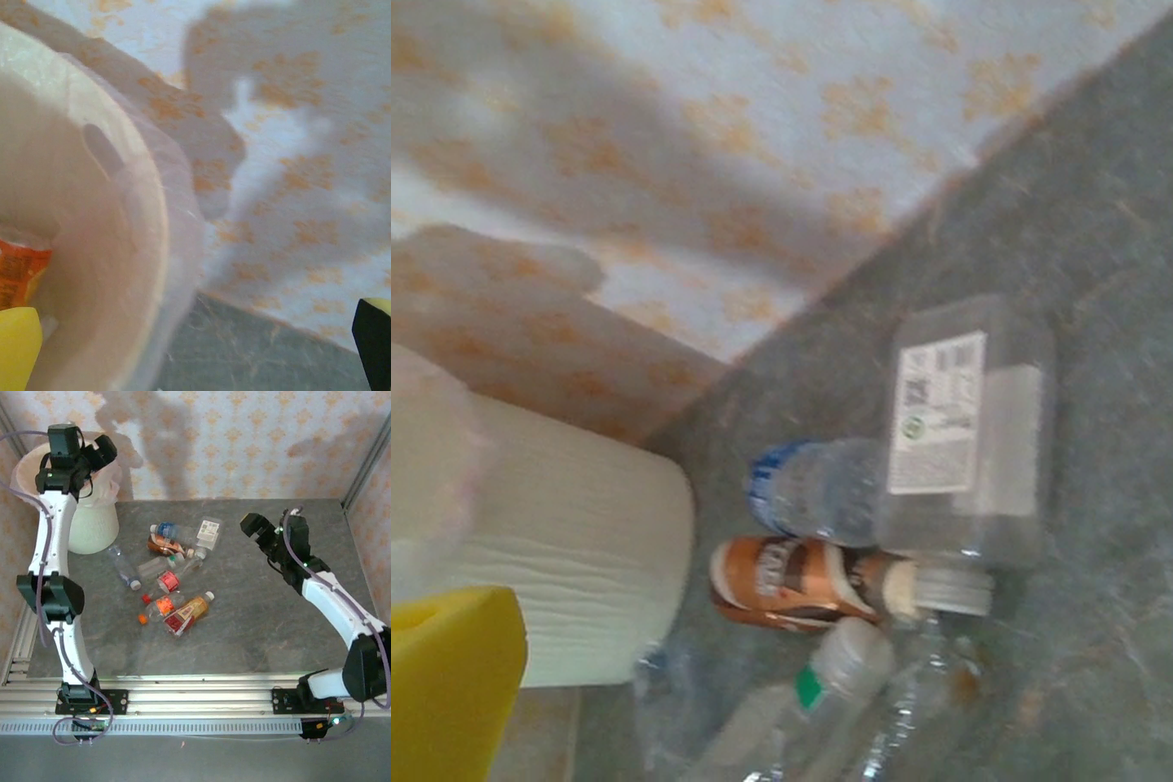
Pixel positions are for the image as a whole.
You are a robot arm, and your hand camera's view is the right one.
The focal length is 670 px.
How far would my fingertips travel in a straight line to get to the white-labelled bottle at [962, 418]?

roughly 260 millimetres

